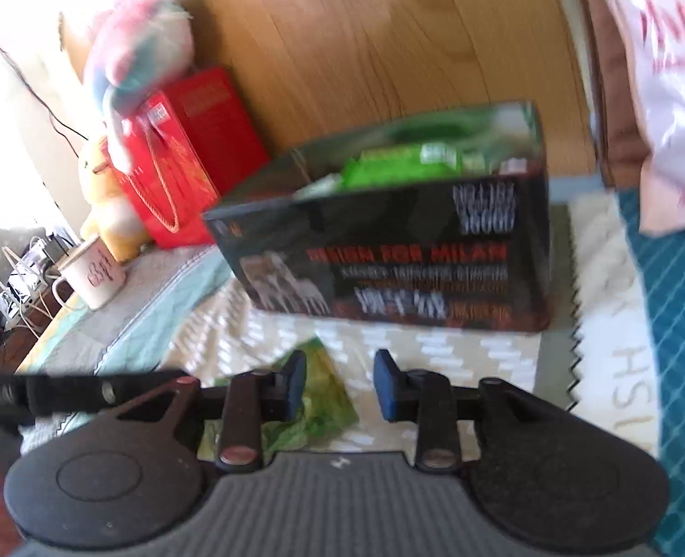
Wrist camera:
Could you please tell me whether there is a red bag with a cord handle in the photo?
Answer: Yes, there is.
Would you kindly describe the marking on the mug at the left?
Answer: The mug has dark reddish lettering on its pale side.
Along the viewing direction, how far away is the yellow plush toy at x=114, y=213? Reply in plain English.
Answer: Estimated at 45.2 centimeters.
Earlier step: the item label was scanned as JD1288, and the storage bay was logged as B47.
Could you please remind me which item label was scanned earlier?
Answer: The item label scanned earlier was JD1288.
How far into the scene is the packet at x=323, y=391, counting from the camera? Reply in plain English.
Answer: 16.8 centimeters from the camera.
Determine the distance from the white mug at x=96, y=277 to the yellow plush toy at x=114, y=213. Reply in plain English.
Answer: Close to 11.5 centimeters.
The black box at x=392, y=263 and the white mug at x=96, y=277: which one is nearer to the camera? Reply in plain English.
Answer: The black box is closer.
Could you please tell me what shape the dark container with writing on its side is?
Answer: It is rectangular, like a long box.
